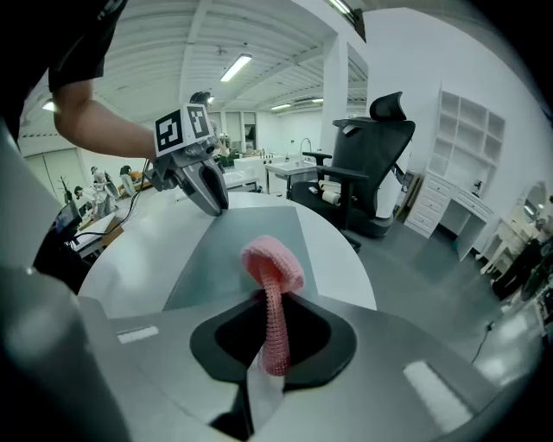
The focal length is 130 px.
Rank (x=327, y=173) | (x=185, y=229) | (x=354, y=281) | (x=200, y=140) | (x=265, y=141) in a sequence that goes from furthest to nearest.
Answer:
(x=265, y=141), (x=327, y=173), (x=185, y=229), (x=200, y=140), (x=354, y=281)

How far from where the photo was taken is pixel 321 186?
862 mm

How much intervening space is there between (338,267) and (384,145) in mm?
936

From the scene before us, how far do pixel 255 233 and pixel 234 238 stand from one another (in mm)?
31

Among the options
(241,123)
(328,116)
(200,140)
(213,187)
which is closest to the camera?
(200,140)

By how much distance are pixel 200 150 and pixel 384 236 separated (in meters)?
1.725

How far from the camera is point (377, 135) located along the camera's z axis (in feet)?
2.237

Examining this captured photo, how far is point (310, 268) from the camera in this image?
0.141 metres

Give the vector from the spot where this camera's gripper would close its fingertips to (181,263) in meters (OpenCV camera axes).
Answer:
(-0.120, 0.002, 0.041)

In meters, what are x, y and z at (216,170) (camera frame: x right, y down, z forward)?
(-0.123, -0.108, 0.242)

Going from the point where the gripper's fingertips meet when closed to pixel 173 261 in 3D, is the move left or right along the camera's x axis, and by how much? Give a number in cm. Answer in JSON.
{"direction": "left", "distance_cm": 13.9}

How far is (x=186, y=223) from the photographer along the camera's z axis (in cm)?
23.0

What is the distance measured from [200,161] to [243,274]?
0.210 m

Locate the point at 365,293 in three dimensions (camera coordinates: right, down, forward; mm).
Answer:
(96, 77, 114)

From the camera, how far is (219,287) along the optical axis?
0.120 meters

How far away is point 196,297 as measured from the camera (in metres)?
0.109

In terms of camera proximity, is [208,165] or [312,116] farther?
[312,116]

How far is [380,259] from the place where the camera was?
0.973 m

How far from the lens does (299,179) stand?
152.6 cm

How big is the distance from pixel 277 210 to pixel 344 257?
145 mm

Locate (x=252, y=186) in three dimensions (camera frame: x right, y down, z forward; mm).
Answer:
(-224, -348, 1184)

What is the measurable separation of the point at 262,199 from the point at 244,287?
220mm

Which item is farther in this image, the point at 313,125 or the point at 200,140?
the point at 313,125

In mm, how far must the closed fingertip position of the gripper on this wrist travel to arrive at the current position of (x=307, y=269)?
53

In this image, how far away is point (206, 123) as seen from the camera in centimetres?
18.3

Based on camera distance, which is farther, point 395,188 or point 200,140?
point 395,188

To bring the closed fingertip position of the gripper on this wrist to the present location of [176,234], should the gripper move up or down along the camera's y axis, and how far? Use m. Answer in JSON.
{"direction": "up", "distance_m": 0.032}
